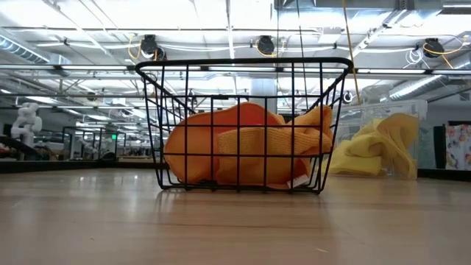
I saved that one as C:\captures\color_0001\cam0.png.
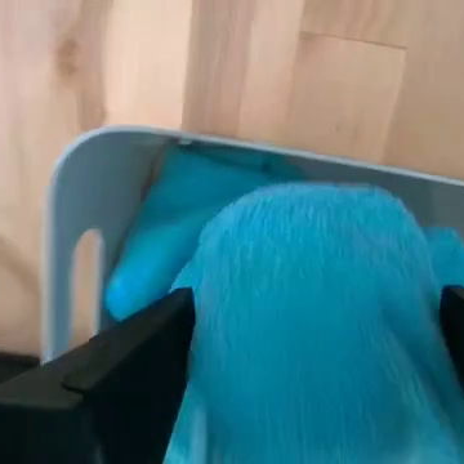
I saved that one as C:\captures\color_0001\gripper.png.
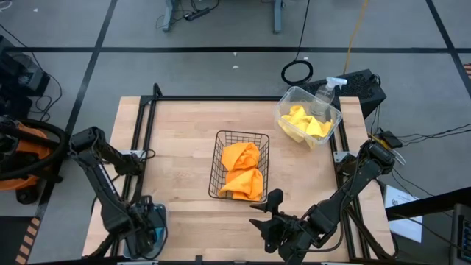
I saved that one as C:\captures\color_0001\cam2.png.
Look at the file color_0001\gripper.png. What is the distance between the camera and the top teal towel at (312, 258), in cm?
9.8

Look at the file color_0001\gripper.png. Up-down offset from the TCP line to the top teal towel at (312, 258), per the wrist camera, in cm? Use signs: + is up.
1.7

